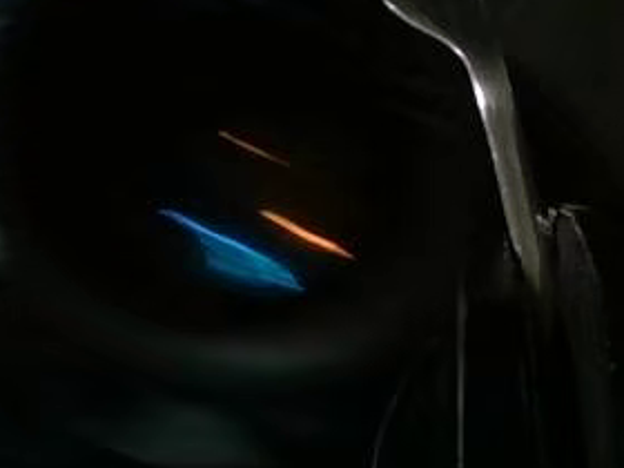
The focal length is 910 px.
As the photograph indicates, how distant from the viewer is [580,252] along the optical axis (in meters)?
0.088

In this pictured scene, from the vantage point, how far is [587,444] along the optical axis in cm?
7.0

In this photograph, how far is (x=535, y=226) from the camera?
100 mm

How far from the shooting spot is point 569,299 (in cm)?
8.2

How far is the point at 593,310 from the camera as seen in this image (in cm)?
7.8

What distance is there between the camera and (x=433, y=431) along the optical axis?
0.078m

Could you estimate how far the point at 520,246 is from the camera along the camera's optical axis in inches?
3.85

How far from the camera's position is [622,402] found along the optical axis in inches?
2.73

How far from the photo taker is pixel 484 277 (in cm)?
9.0

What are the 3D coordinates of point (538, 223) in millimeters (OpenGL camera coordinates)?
(26, 1, -101)
